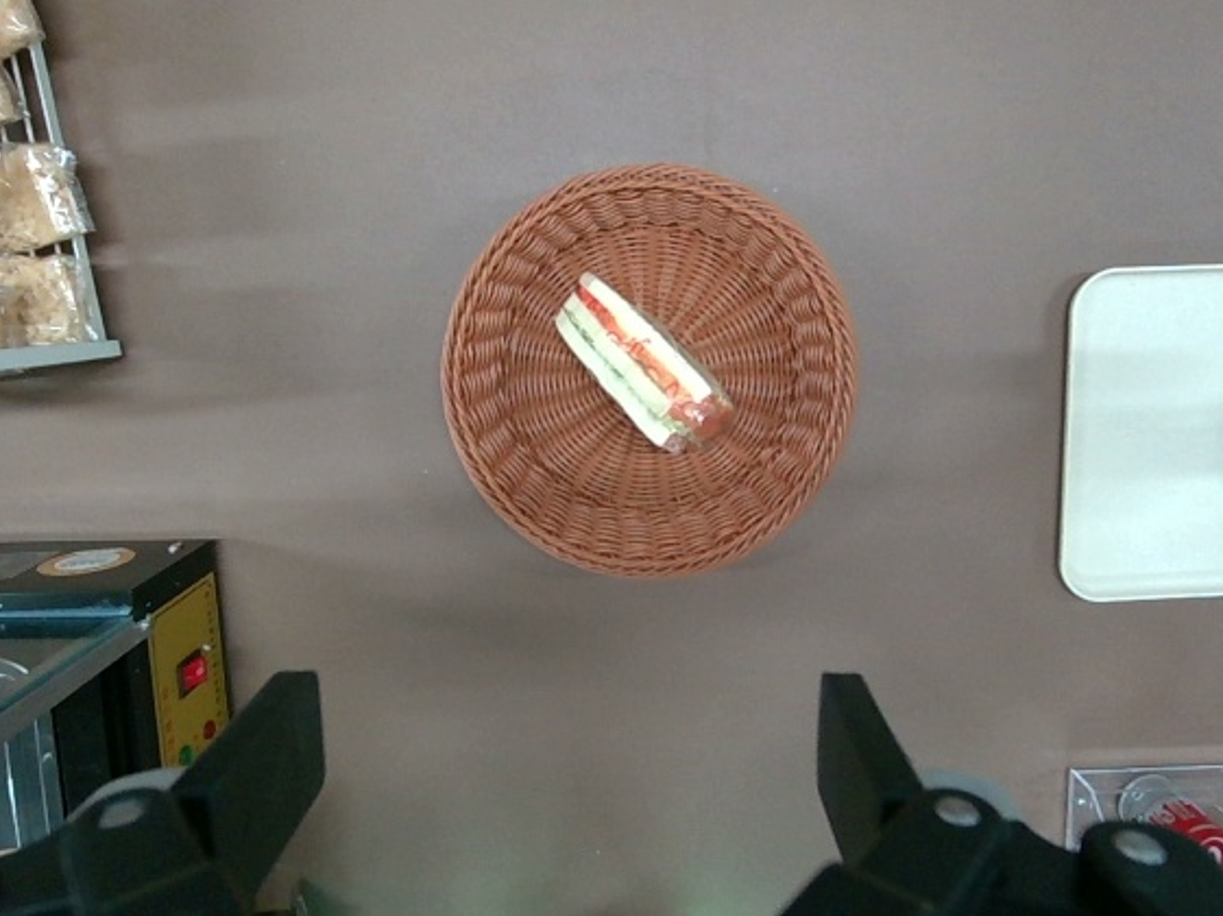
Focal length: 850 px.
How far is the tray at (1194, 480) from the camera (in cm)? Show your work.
Physical span ≈ 25.8 cm
Endpoints: (1194, 267), (1194, 596)
Apparent span = 596 - 267 = 329 px
Distance from the camera = focal length × physical span / apparent span = 850 × 25.8 / 329 = 66.7 cm
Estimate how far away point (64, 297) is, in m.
0.58
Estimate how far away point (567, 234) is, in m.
0.59
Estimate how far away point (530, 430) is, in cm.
62.0
